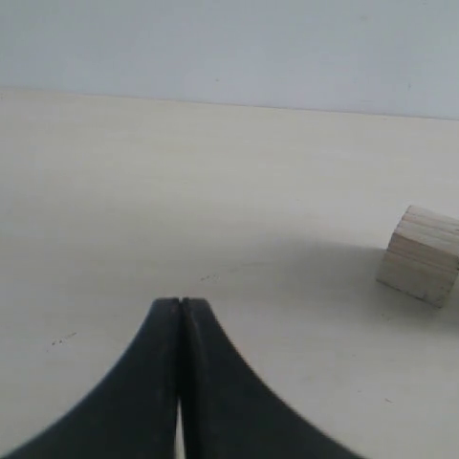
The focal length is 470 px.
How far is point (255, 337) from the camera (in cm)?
33.3
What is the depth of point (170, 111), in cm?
64.1
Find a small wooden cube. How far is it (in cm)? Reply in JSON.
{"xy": [428, 246], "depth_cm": 34.3}
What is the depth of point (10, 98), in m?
0.659
